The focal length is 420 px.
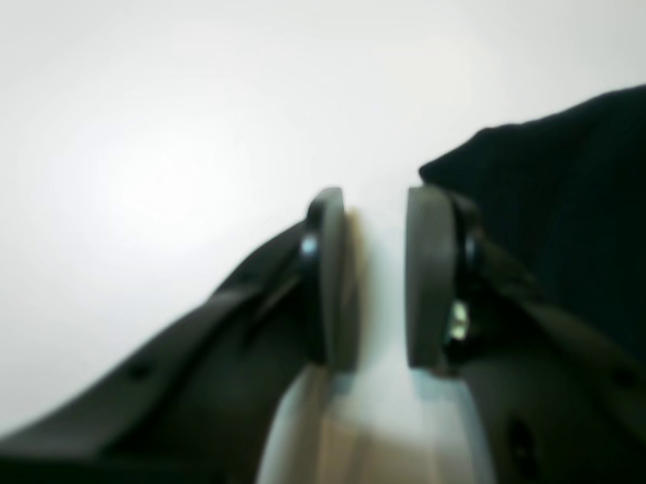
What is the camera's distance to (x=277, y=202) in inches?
4.82

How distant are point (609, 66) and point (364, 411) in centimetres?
12.9

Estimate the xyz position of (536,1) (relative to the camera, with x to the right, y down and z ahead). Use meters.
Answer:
(0.067, -0.076, 0.123)

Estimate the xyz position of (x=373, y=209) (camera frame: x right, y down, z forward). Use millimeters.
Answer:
(15, -9, 121)

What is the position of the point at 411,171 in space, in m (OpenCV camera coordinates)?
(0.026, -0.021, 0.121)

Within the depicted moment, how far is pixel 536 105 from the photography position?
0.399ft

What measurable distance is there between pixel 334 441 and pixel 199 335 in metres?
0.064

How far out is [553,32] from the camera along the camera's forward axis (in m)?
0.123

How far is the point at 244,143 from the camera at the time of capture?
124mm

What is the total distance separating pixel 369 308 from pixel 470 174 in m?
0.049

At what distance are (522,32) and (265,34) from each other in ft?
0.257

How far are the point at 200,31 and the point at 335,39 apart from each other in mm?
39

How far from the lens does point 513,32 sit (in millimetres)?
123

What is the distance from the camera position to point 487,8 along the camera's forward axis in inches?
4.86

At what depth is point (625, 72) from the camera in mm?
122

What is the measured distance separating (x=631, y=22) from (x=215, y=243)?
14.7 centimetres

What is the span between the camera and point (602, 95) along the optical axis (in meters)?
0.122

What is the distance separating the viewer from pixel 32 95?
0.427 ft
